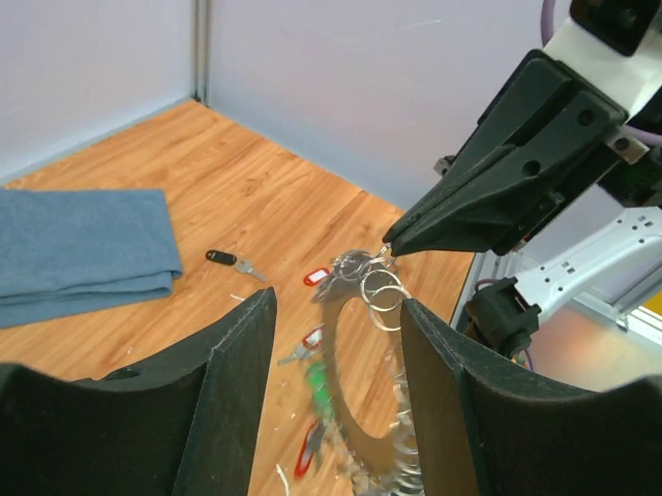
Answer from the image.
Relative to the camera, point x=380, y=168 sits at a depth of 34 in.
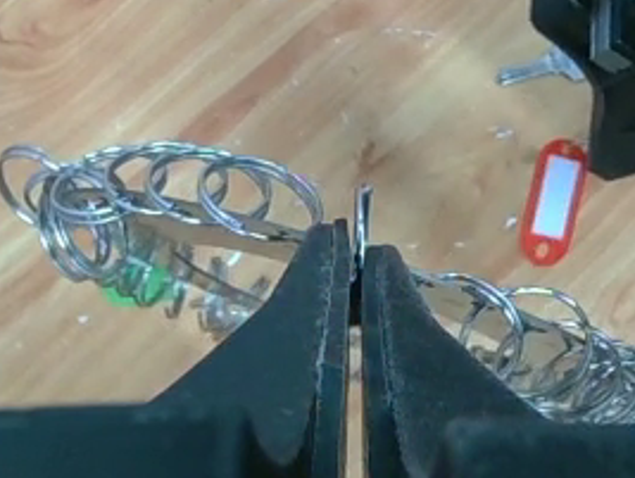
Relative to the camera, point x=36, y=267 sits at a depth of 16 in.
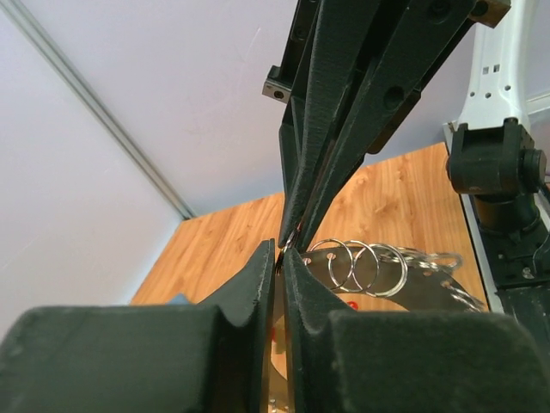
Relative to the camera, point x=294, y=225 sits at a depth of 6 in.
